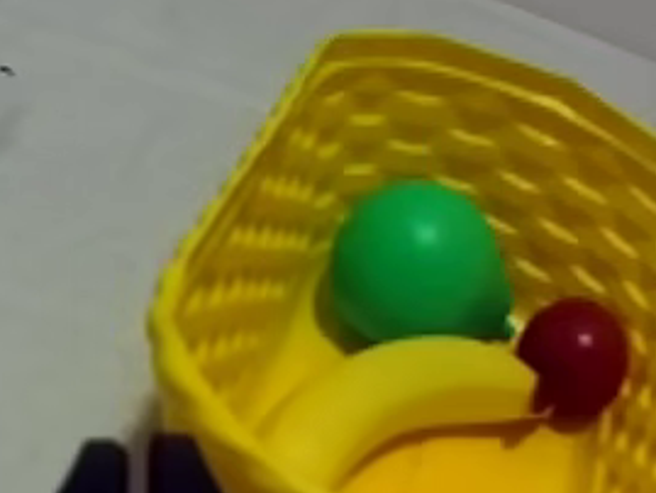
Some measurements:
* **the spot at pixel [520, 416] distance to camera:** 14.1 in
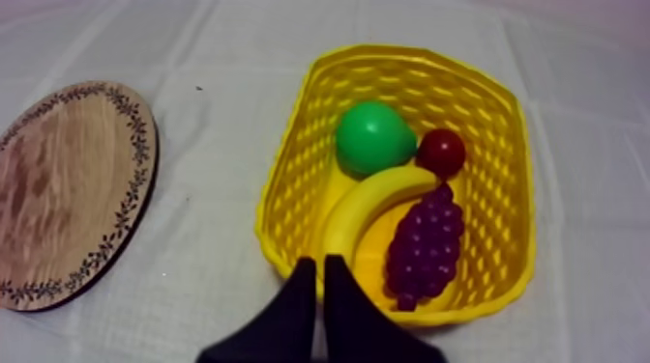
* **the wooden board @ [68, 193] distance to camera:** 13.4 in
